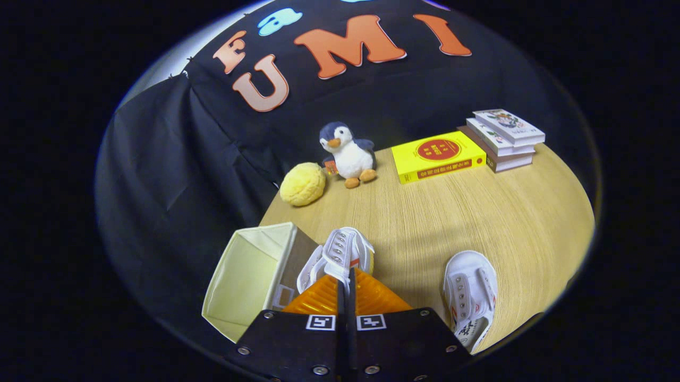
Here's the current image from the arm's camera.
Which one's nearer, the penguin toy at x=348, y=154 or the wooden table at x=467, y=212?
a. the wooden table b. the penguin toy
a

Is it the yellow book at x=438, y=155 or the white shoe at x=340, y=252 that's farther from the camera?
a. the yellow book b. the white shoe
a

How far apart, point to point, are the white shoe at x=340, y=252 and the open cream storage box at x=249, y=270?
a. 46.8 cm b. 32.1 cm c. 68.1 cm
b

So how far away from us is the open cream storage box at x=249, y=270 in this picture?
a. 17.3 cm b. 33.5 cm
b

